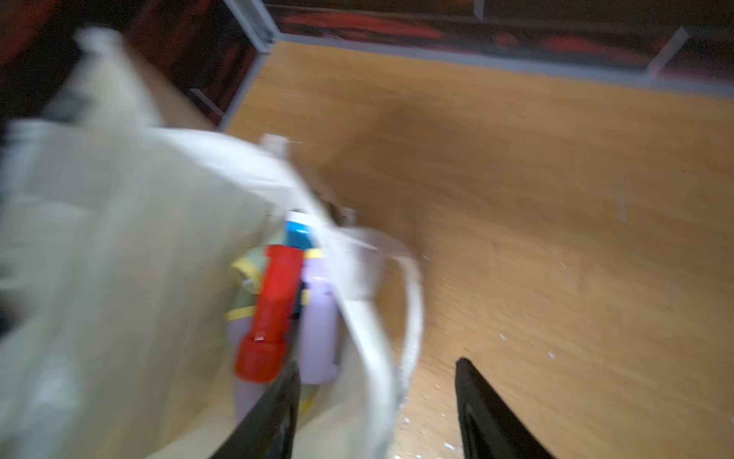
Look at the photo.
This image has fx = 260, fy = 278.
the spot at pixel <495, 204> distance from viewpoint	31.7 centimetres.
estimated depth of the spot at pixel <440, 384>	27.9 centimetres.
farther from viewpoint the spot at pixel <562, 158> vs the spot at pixel <632, 367>	The spot at pixel <562, 158>.
depth reading for the spot at pixel <646, 298>	25.4 centimetres.
measured depth of the spot at pixel <638, 26>	30.5 centimetres.
